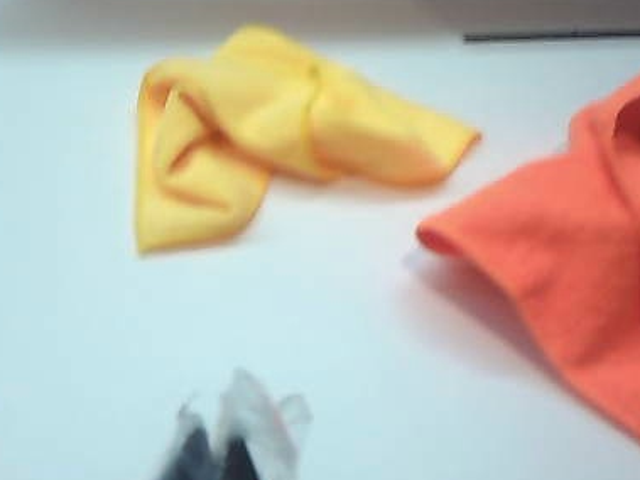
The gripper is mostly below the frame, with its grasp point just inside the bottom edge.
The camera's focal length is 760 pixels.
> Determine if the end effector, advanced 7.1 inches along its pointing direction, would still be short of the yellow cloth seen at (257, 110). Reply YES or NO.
YES.
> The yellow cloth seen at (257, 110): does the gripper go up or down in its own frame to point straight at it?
Down.
